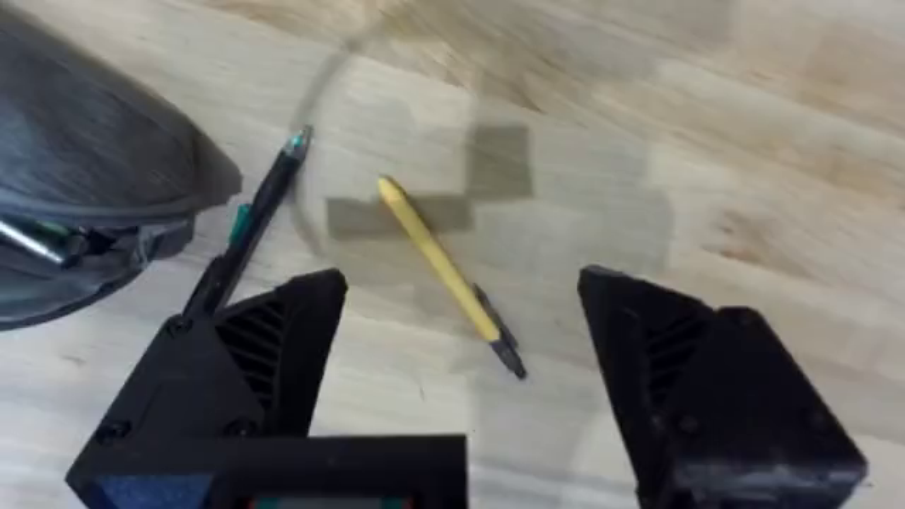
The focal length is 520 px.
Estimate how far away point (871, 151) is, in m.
0.287
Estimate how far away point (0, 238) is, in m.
0.234
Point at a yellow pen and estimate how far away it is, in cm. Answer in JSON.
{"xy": [470, 296], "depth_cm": 29.2}
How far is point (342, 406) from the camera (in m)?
0.322
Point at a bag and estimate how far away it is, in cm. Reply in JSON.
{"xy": [108, 161], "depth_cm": 20.5}
